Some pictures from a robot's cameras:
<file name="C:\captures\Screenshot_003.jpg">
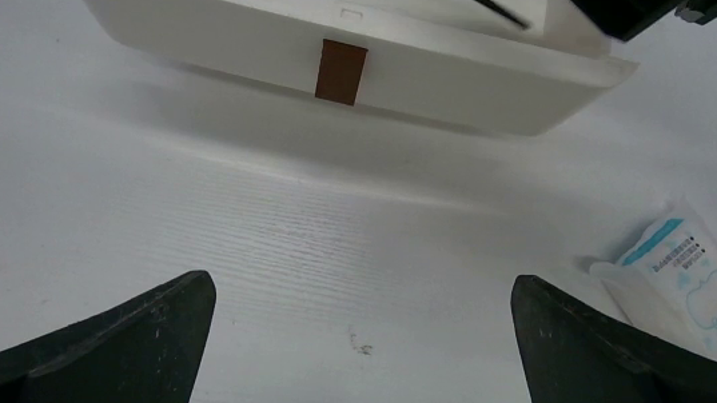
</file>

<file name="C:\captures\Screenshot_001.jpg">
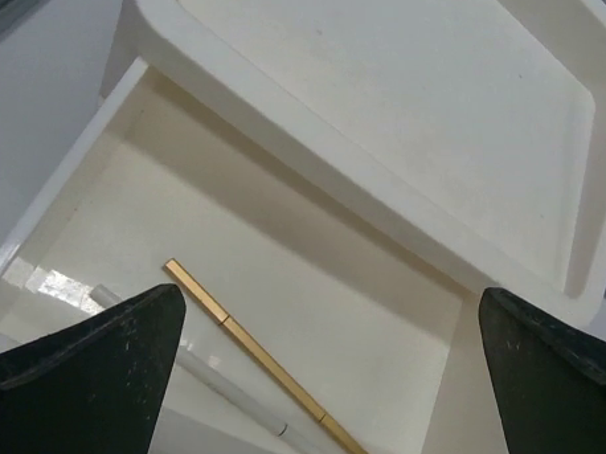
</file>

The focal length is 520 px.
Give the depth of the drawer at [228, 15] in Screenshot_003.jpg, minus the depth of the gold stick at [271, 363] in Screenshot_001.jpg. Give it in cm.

-4.0cm

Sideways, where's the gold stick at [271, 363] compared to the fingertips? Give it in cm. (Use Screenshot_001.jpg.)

3.6cm left

